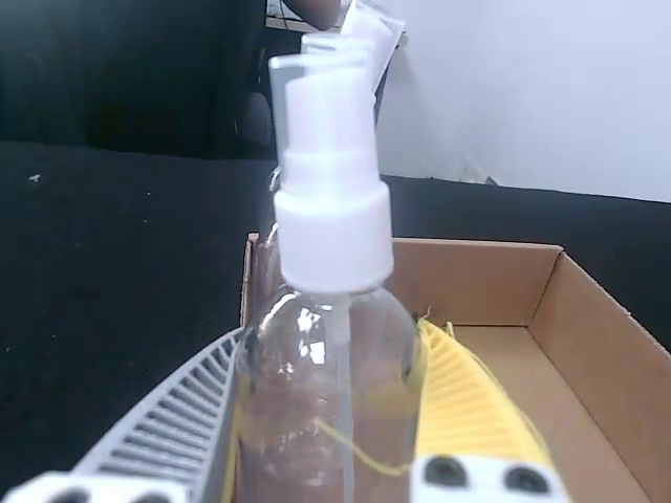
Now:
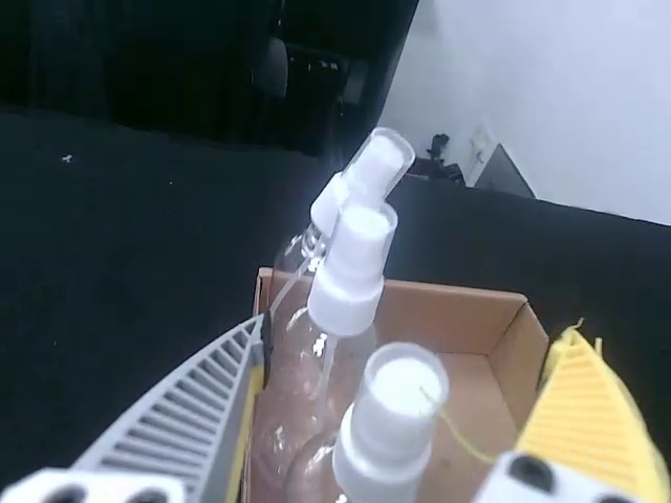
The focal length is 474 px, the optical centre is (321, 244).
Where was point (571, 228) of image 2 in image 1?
[580, 217]
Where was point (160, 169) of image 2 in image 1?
[136, 183]
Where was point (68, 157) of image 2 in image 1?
[36, 177]
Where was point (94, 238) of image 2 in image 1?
[61, 246]
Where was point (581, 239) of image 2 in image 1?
[592, 226]
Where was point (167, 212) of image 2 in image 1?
[143, 220]
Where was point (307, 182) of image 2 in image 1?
hidden
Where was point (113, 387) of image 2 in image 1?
[76, 393]
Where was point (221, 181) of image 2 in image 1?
[203, 191]
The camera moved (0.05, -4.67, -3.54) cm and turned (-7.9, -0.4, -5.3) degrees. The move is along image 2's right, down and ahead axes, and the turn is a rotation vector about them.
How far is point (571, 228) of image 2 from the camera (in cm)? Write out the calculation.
Same point in image 1: (580, 217)
Lens distortion: small
With the camera's turn undone = (580, 217) rotated by (7.9, 0.4, 5.3) degrees = (592, 175)
Parallax in y = 175 - 228 = -53 px
Pixels from centre = 175 - 244 = -69 px
Depth = (focal length · move down - pixels from centre · move ahead) / parallax = (474 · (-4.67) - (-69) · (-3.54)) / (-53) = (-2213.58 - 244.26) / (-53) = -2457.84 / (-53) = 46.4 cm
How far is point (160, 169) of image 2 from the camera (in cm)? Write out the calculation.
Same point in image 1: (136, 183)
Lens distortion: small
With the camera's turn undone = (136, 183) rotated by (7.9, 0.4, 5.3) degrees = (144, 98)
Parallax in y = 98 - 169 = -71 px
Pixels from centre = 98 - 244 = -146 px
Depth = (focal length · move down - pixels from centre · move ahead) / parallax = (474 · (-4.67) - (-146) · (-3.54)) / (-71) = (-2213.58 - 516.84) / (-71) = -2730.42 / (-71) = 38.5 cm
